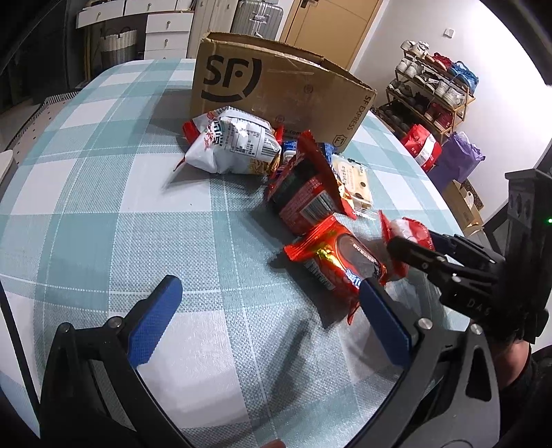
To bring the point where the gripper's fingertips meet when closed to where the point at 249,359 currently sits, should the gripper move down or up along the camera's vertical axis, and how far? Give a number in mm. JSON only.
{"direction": "down", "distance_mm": 65}

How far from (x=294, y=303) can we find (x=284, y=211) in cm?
8.3

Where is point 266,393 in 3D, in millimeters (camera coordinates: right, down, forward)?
(-2, 124, 115)

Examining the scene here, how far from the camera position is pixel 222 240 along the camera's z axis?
181mm

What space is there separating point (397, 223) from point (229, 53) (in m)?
0.261

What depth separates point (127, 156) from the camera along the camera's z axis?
0.203 metres

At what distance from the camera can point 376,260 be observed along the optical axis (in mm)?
174

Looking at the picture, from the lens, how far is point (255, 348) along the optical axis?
13.5cm

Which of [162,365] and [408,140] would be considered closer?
[162,365]

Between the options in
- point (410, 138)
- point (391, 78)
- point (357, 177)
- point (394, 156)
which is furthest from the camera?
point (391, 78)

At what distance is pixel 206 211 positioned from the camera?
19.2cm

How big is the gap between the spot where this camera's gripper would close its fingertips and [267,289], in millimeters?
42

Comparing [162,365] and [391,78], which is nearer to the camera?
[162,365]

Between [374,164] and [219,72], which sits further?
[374,164]

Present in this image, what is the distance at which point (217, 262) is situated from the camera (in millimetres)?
167

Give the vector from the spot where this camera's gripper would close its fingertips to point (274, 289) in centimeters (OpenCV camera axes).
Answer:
(0.4, 2.2, 3.8)

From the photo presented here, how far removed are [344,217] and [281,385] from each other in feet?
0.618

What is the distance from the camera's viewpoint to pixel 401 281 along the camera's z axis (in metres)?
0.209

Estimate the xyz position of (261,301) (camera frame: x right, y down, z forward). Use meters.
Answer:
(-0.006, 0.064, 0.159)

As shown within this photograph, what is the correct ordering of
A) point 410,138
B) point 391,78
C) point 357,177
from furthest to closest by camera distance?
point 391,78
point 410,138
point 357,177

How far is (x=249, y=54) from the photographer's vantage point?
6.85 inches

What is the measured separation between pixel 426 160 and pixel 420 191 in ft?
3.077

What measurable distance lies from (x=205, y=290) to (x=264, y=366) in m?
0.072

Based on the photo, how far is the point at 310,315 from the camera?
0.162 metres

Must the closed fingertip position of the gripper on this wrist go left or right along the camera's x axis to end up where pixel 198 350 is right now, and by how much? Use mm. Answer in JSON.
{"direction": "left", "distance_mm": 50}

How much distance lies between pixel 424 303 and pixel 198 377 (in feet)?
0.845

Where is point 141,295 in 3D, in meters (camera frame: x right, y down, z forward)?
(-0.096, 0.057, 0.131)
